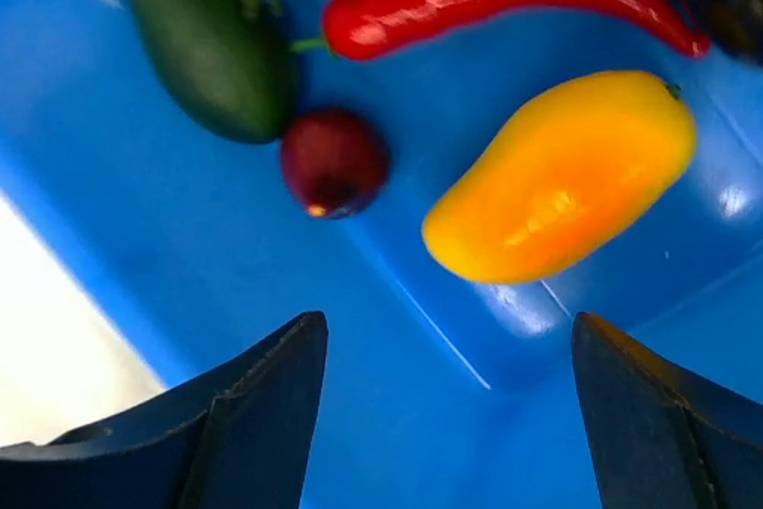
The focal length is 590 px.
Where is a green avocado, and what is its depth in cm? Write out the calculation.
Position in the image: (224, 66)
Edge pixels: (159, 76), (239, 1)
Size in pixels = √((239 − 159)² + (76 − 1)²) = 110 px
Real size ≈ 4.8 cm
Distance = focal length × real size ÷ size in pixels = 590 × 4.8 ÷ 110 = 25.7 cm
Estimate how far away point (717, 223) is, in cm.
25.6
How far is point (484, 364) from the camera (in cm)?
31.3
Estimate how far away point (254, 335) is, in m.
0.238
